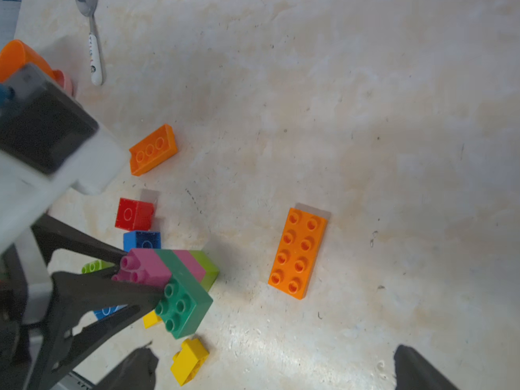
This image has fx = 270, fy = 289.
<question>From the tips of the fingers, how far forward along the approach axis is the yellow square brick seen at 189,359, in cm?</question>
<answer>About 9.2cm along the axis.</answer>
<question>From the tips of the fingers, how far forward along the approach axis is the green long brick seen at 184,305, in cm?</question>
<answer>About 7.6cm along the axis.</answer>
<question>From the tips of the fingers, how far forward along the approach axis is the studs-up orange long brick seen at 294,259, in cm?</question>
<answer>About 10.9cm along the axis.</answer>
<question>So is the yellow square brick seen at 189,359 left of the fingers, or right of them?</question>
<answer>Left for the yellow square brick seen at 189,359.</answer>
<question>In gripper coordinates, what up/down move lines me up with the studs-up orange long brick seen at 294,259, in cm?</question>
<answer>For the arm to point straight at the studs-up orange long brick seen at 294,259, its up/down shift in the gripper's own frame is 4.5cm down.</answer>
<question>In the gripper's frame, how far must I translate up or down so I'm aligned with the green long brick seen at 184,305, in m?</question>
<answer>In the gripper frame, the vertical correction needed to align with the green long brick seen at 184,305 is 0.057m down.</answer>
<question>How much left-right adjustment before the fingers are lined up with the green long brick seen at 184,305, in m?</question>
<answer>For the green long brick seen at 184,305: 0.066m to the left.</answer>
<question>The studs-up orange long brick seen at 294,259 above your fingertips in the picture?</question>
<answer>Yes.</answer>
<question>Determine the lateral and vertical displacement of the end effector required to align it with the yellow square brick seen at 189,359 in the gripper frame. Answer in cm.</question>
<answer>To center the yellow square brick seen at 189,359 on the tool axis, the gripper moves 7.8cm to the left and 13.7cm down.</answer>
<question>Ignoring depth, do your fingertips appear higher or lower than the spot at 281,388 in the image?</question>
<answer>In the image, the fingertips appear higher than the spot at 281,388.</answer>
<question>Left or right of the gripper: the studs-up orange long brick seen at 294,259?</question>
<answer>The answer is right.</answer>
